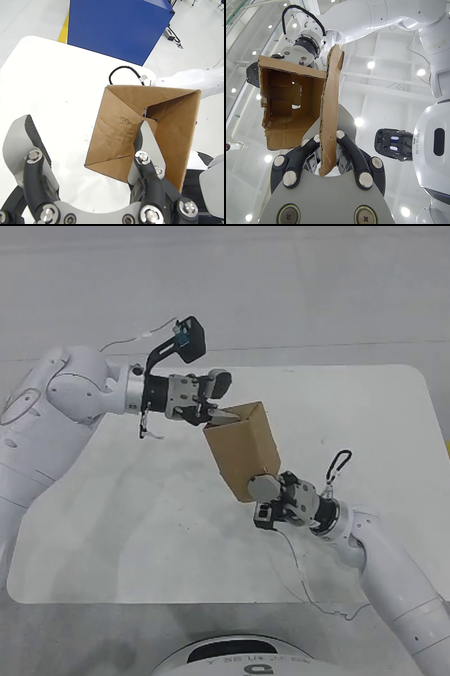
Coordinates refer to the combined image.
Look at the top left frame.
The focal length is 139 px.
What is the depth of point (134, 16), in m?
0.827
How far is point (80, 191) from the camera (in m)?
0.335
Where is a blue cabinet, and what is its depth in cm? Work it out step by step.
Pixel: (115, 18)
Edge pixels: (70, 3), (162, 32)
Size in the image = √((162 − 70)² + (32 − 3)²) = 96 px
Real size ≈ 61.3 cm
Depth = focal length × real size ÷ size in the image = 139 × 61.3 ÷ 96 = 88.8 cm
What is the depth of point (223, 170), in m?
0.393
